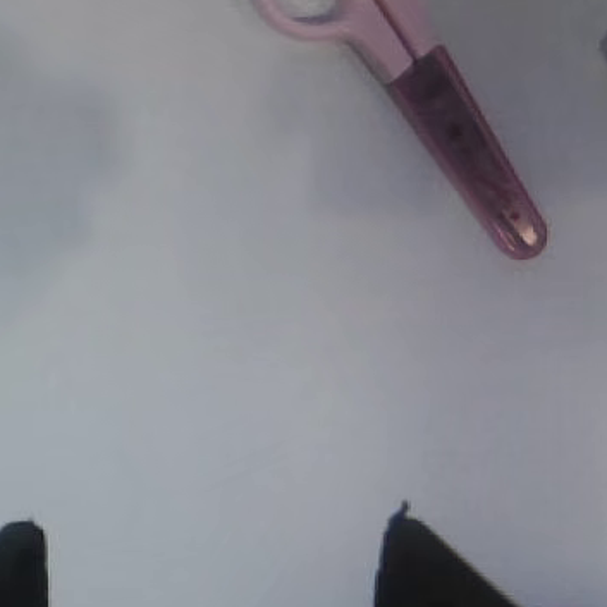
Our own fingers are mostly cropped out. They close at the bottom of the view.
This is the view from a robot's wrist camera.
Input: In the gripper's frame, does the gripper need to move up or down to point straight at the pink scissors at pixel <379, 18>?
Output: up
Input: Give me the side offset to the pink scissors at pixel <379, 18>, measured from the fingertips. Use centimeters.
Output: right: 4.7
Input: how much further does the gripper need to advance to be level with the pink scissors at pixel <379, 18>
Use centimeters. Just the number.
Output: 15.1
